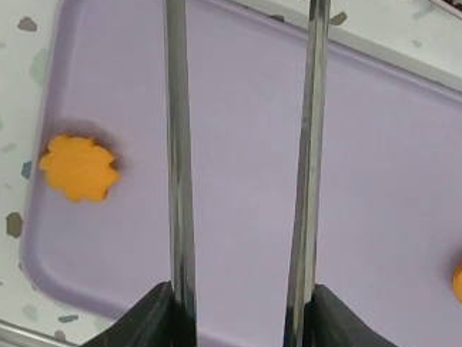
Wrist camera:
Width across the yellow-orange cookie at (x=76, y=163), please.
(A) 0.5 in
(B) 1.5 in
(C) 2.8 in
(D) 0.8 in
B
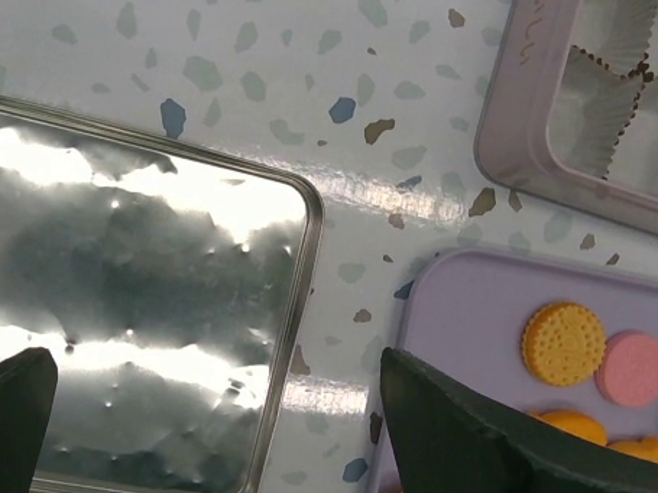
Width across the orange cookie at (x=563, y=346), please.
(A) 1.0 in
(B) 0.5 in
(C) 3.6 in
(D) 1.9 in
D
